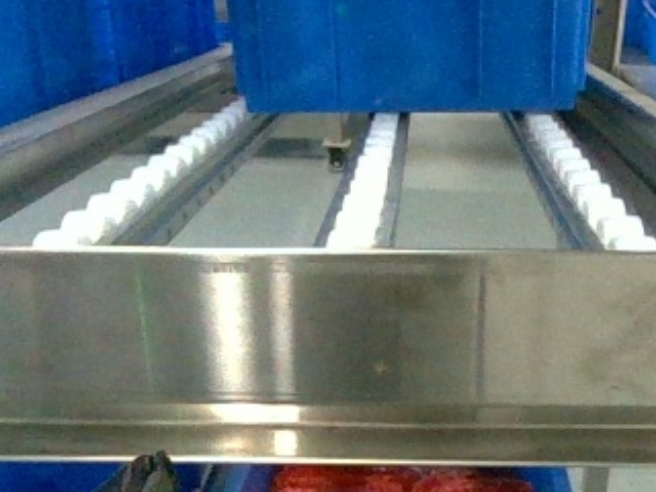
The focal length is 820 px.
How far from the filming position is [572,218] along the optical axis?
50.4 cm

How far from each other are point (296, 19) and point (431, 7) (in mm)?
123

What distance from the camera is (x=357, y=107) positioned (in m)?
0.791

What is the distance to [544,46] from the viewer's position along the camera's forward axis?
2.435 feet

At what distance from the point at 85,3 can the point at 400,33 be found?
29.7cm

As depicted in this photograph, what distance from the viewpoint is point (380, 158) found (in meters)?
0.601

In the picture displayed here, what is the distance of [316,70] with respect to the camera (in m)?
0.787

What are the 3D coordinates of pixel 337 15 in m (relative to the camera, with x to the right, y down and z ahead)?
(0.010, -0.207, 0.764)

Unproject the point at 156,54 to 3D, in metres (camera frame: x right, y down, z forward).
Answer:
(-0.189, -0.215, 0.976)

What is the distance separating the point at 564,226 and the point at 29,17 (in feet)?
1.524

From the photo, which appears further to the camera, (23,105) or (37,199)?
(23,105)

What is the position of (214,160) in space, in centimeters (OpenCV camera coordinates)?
(-9.0, -6.8, 68.9)

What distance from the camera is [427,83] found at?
0.773 m

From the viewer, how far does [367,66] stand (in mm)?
776

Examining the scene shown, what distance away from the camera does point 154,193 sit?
0.559 metres

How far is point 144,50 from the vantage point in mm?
939

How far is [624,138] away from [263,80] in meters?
0.340

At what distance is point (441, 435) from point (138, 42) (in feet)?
2.267

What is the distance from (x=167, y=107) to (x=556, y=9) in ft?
1.200

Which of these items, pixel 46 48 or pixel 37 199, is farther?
pixel 46 48
